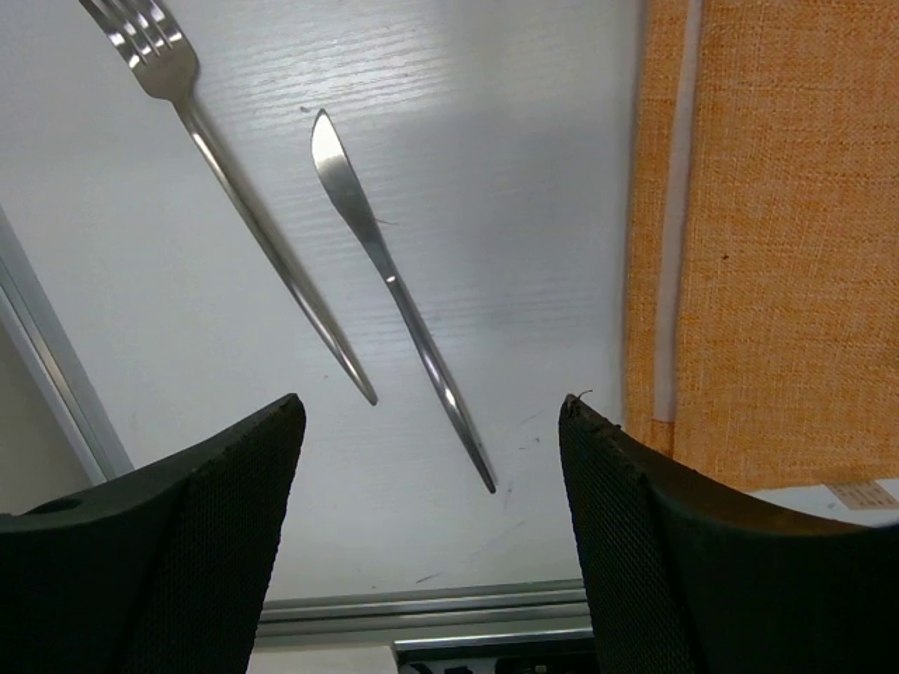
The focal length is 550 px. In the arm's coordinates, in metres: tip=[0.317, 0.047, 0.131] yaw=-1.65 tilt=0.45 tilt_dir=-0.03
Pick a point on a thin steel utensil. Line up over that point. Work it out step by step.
Thin steel utensil: pixel (342, 183)
Spot straight below the gripper: (444, 271)
Gap right in the image: about -0.044 m
Gap up in the image: about 0.041 m
Image right, in the arm's axes = (cos(yaw), sin(yaw)) = (cos(-1.65), sin(-1.65)) = (-0.079, -0.997)
Image up, in the arm's axes = (-sin(yaw), cos(yaw)) = (0.997, -0.079)
Move = gap right * image right + gap up * image up = -0.044 * (-0.079, -0.997) + 0.041 * (0.997, -0.079) = (0.044, 0.041) m
Target = tip + move = (0.317, 0.047) + (0.044, 0.041) = (0.361, 0.088) m
Length of the move = sqrt(0.044^2 + 0.041^2) = 0.060 m
Already lined up (within 0.02 m)? 0.060 >= 0.02, so no
